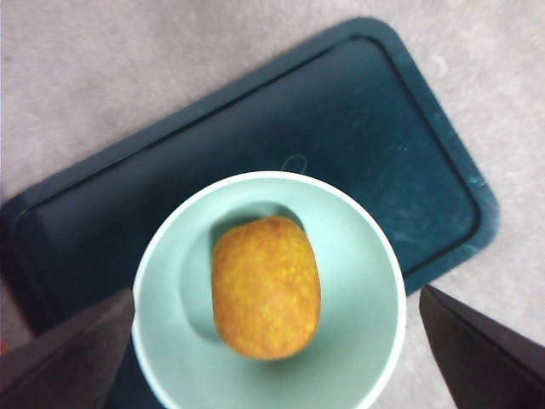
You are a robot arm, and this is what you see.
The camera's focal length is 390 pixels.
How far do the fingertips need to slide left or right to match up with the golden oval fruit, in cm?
Left by 0.8 centimeters
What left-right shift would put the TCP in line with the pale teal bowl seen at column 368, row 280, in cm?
Right by 4.4 centimeters
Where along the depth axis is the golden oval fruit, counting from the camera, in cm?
18.8 centimeters
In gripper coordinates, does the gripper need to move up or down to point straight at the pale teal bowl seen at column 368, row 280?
Down
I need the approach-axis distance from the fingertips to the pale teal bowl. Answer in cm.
6.4 centimeters
